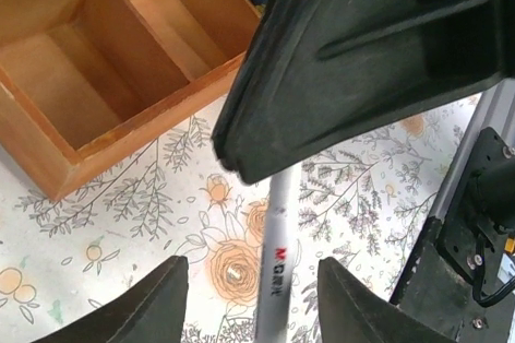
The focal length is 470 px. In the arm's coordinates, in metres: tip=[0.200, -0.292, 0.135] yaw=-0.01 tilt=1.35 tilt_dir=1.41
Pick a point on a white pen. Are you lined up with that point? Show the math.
White pen: at (278, 253)
Spot straight below the gripper: (251, 265)
Offset right in the picture ≈ -0.004 m
Offset up in the picture ≈ -0.003 m
Picture right, in the arm's axes = (cos(yaw), sin(yaw)) = (cos(-0.01), sin(-0.01)) = (1.000, -0.010)
Picture up, in the arm's axes = (-sin(yaw), cos(yaw)) = (0.010, 1.000)
Move = offset right × picture right + offset up × picture up = -0.004 × (1.000, -0.010) + (-0.003) × (0.010, 1.000) = (-0.004, -0.003) m
Goal = tip + move = (0.200, -0.292) + (-0.004, -0.003) = (0.196, -0.295) m
Length of the move = √((-0.004)² + (-0.003)²) = 0.005 m
Lined up (within 0.02 m)? 0.005 < 0.02, so yes
